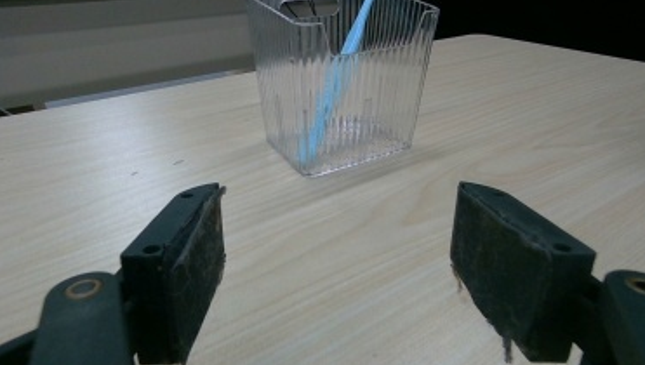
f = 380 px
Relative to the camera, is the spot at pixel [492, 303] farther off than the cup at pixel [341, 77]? nope
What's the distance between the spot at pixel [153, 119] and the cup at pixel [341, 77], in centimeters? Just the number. 22.0
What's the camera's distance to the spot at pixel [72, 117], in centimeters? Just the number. 37.8
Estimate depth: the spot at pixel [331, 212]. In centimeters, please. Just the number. 23.6
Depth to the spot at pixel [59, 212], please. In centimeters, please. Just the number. 23.1
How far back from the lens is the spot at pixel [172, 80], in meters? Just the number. 1.569
